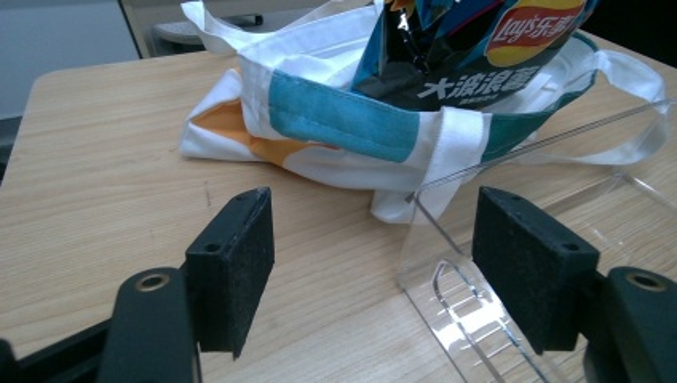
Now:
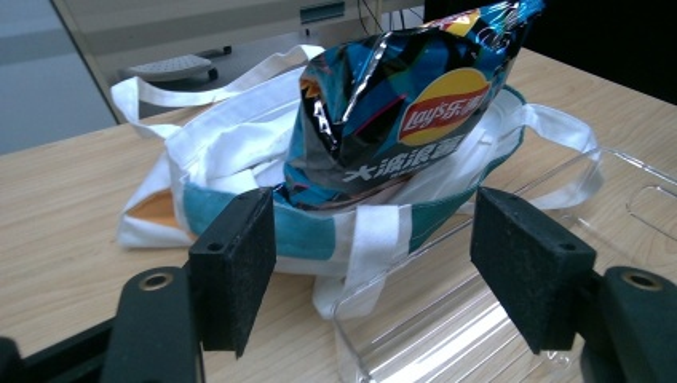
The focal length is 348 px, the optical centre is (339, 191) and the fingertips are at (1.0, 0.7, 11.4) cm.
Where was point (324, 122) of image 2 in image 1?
[409, 33]
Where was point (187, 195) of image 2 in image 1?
[275, 82]
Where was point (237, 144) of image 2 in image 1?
[298, 71]
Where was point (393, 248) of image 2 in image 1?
[475, 148]
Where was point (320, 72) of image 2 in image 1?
out of view
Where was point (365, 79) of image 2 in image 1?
out of view
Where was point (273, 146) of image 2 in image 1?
[332, 79]
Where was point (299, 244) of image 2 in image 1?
[379, 140]
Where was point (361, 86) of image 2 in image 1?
out of view
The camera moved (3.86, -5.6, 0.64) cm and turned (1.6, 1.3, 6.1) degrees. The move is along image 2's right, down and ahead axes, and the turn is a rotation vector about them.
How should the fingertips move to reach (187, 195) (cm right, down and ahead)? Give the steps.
Match in image 1: (275, 82)
Lens distortion: small
Corrected for the turn = (275, 82) rotated by (-1.6, -1.3, -6.1) degrees = (257, 100)
Parallax in y = 100 - 195 = -95 px
Pixels from centre = 100 - 191 = -91 px
Depth = (focal length · move down - pixels from centre · move ahead) / parallax = (348 · (-5.6) - (-91) · 0.64) / (-95) = (-1948.8 - (-58.24)) / (-95) = -1890.56 / (-95) = 19.9 cm
Right of the camera = (x - centre x) · depth / focal length = (187 - 339) · 19.9 / 348 = -8.7 cm
Down from the camera = (y - centre y) · depth / focal length = (195 - 191) · 19.9 / 348 = 0.2 cm
From the fingertips = (right, down, depth) - fingertips = (-8.7, 0.2, 19.9) - (1.0, 0.7, 11.4) = (-9.7, -0.5, 8.5) cm
Would the fingertips close on that exact spot? no
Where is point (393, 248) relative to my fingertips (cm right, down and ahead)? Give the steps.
Match in image 1: (475, 148)
Lens distortion: small
Corrected for the turn = (475, 148) rotated by (-1.6, -1.3, -6.1) degrees = (461, 145)
Parallax in y = 145 - 248 = -103 px
Pixels from centre = 145 - 191 = -46 px
Depth = (focal length · move down - pixels from centre · move ahead) / parallax = (348 · (-5.6) - (-46) · 0.64) / (-103) = (-1948.8 - (-29.44)) / (-103) = -1919.36 / (-103) = 18.6 cm
Right of the camera = (x - centre x) · depth / focal length = (393 - 339) · 18.6 / 348 = 2.9 cm
Down from the camera = (y - centre y) · depth / focal length = (248 - 191) · 18.6 / 348 = 3.0 cm
From the fingertips = (right, down, depth) - fingertips = (2.9, 3.0, 18.6) - (1.0, 0.7, 11.4) = (1.9, 2.3, 7.2) cm
Would the fingertips close on that exact spot? no
